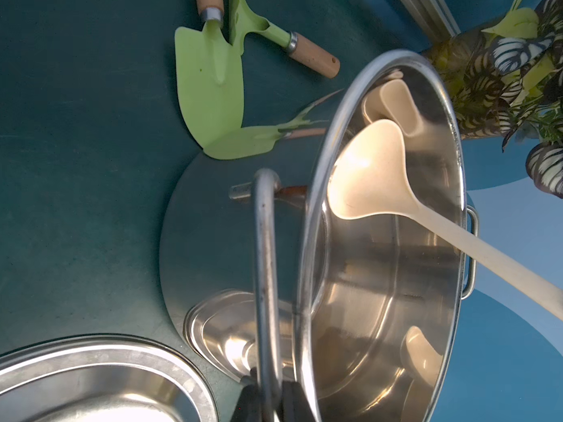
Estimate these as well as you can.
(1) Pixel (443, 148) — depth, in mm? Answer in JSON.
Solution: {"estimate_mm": 240}
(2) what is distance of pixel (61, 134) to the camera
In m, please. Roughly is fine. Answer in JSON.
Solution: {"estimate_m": 0.18}
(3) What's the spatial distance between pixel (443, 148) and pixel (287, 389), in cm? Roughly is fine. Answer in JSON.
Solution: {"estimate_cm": 23}
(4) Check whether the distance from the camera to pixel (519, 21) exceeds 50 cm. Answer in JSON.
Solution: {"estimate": false}
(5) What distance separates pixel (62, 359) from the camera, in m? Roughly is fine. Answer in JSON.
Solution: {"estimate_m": 0.18}
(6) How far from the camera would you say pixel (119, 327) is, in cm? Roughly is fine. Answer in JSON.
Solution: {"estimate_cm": 21}
